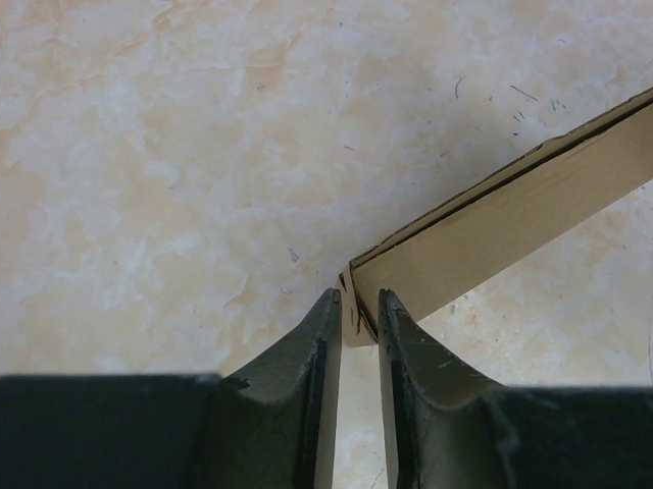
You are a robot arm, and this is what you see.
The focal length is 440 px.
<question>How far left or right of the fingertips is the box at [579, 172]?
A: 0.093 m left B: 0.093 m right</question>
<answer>B</answer>
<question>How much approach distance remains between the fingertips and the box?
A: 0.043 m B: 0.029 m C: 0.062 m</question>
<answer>C</answer>
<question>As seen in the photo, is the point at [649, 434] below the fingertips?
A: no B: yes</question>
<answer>B</answer>
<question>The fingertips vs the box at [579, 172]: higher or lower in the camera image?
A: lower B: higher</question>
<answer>A</answer>
